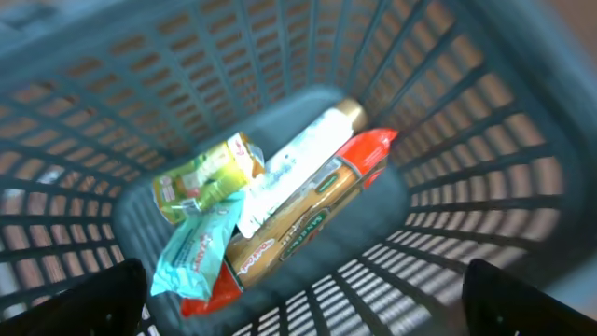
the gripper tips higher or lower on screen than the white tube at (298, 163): lower
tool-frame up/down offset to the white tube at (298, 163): down by 8.6 cm
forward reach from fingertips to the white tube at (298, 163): 26.6 cm
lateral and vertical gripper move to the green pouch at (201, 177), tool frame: left by 11.8 cm, down by 9.9 cm
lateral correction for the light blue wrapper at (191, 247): left
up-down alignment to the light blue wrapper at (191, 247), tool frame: down by 14.7 cm
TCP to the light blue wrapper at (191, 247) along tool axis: 18.3 cm
